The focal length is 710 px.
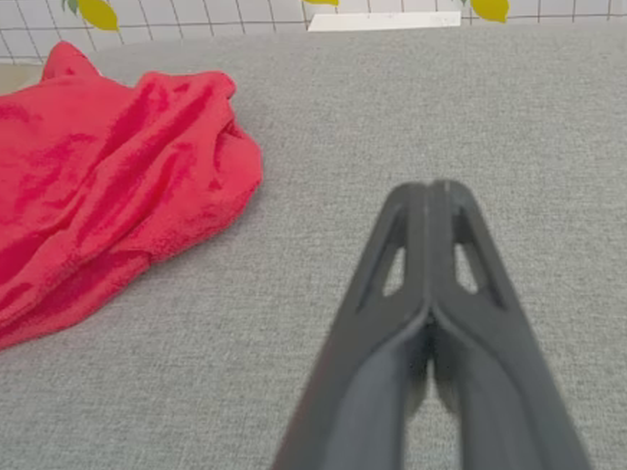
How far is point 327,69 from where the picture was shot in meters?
0.44

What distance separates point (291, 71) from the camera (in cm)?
45.1

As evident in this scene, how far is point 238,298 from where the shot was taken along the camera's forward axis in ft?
1.00

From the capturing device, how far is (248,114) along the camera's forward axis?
41.3 centimetres

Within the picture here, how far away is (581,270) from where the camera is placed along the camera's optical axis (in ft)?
0.92

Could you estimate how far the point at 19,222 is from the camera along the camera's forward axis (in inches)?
12.39

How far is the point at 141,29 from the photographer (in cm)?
107.5

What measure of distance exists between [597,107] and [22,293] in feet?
0.95

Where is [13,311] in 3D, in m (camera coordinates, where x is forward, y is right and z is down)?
(0.297, -0.117, 0.029)

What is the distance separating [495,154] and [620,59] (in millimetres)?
132

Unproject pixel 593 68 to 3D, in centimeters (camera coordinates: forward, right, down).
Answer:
(39.7, 16.8, -10.0)

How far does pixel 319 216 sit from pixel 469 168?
0.252 feet

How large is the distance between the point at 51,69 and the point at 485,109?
0.830 feet

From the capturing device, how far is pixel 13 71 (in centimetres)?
117.4

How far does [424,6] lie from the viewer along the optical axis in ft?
3.15

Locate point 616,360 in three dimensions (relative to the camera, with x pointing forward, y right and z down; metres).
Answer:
(0.250, 0.110, 0.045)

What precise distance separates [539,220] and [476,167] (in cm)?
4.7
